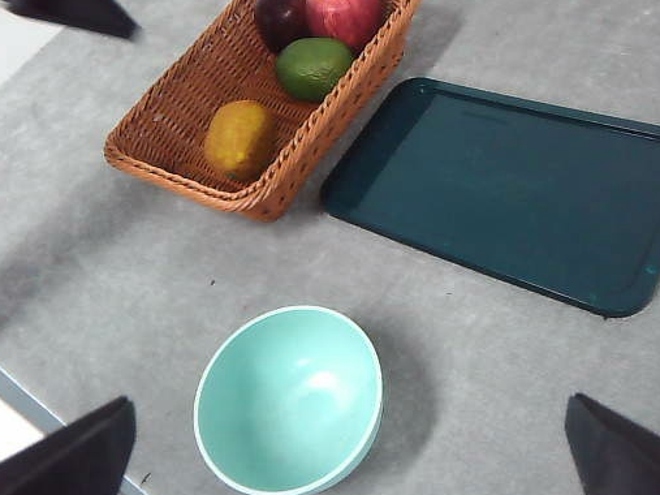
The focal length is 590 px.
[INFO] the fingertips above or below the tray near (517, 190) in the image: Below
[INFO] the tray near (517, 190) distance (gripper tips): 0.36m
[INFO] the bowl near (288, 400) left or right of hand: Left
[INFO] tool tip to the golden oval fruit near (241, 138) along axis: 0.41m
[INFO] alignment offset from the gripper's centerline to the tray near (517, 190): Right by 0.13m and down by 0.03m
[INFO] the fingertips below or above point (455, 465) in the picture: Above
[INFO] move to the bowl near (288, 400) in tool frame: Left by 0.04m, down by 0.16m and forward by 0.25m
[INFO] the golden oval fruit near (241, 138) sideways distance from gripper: Left by 0.09m
